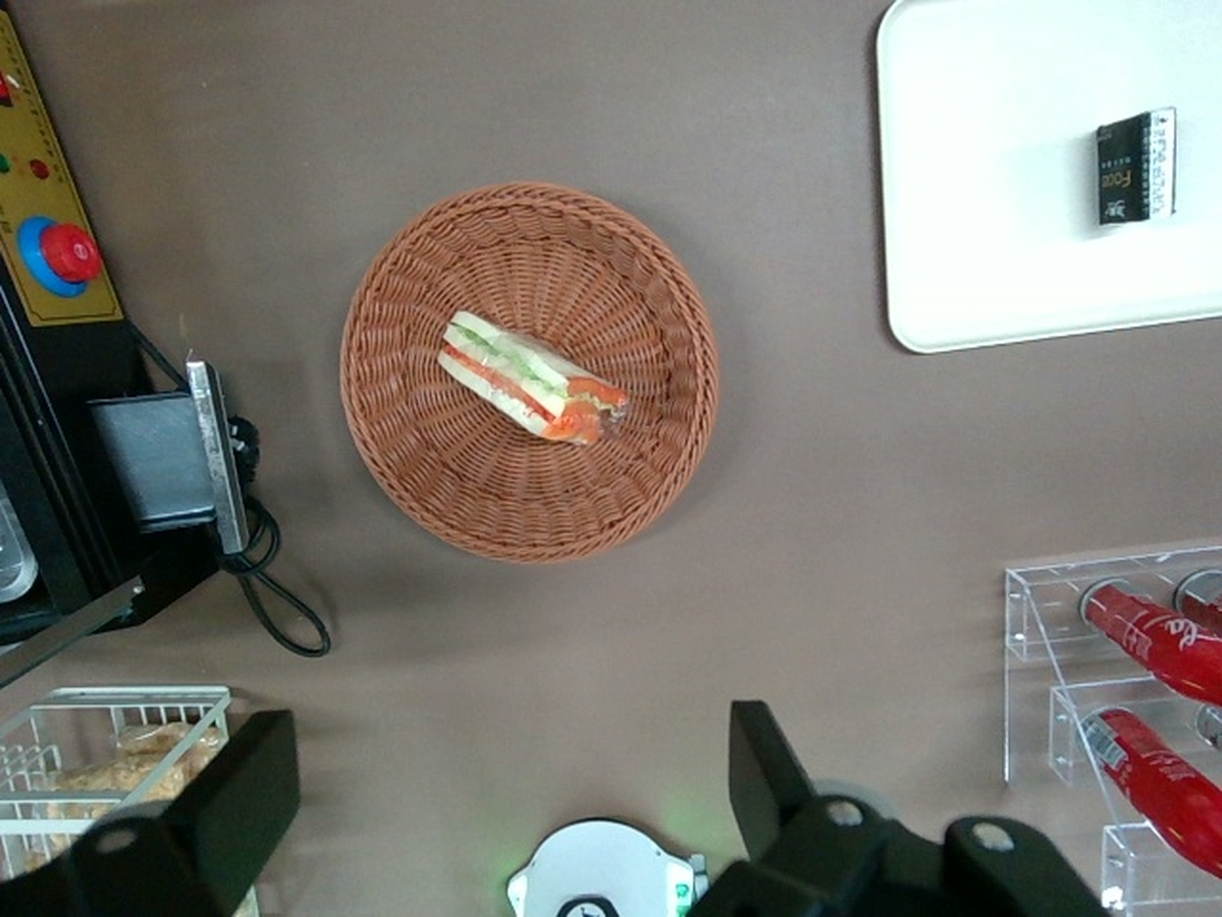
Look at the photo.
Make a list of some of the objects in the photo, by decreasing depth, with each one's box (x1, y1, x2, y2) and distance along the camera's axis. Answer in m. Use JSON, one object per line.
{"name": "white wire basket", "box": [0, 686, 231, 881], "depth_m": 0.747}
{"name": "packaged bread", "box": [116, 722, 223, 781], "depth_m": 0.720}
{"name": "packaged bread", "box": [46, 755, 189, 820], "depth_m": 0.694}
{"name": "clear acrylic rack", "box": [1004, 544, 1222, 917], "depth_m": 0.681}
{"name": "round wicker basket", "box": [342, 183, 718, 562], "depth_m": 0.590}
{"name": "white tray", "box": [878, 0, 1222, 352], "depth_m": 0.559}
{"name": "red bottle", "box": [1081, 581, 1222, 705], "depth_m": 0.544}
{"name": "small black box", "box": [1096, 107, 1176, 225], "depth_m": 0.522}
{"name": "wrapped sandwich", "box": [439, 311, 628, 445], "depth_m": 0.518}
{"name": "red bottle", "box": [1083, 709, 1222, 879], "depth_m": 0.509}

